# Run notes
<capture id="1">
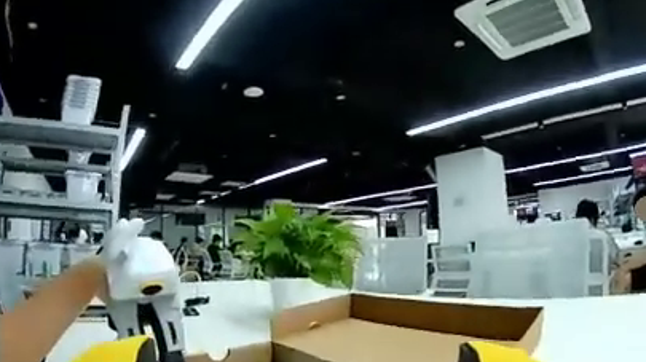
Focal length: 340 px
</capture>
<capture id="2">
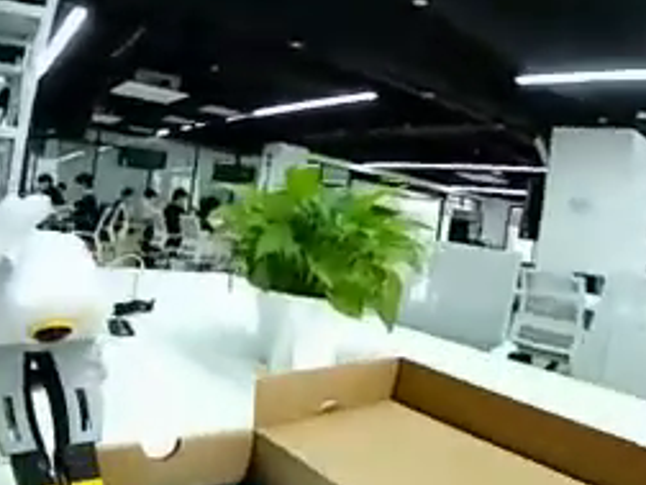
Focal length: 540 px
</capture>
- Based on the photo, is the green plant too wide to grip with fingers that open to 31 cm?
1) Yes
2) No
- 2)
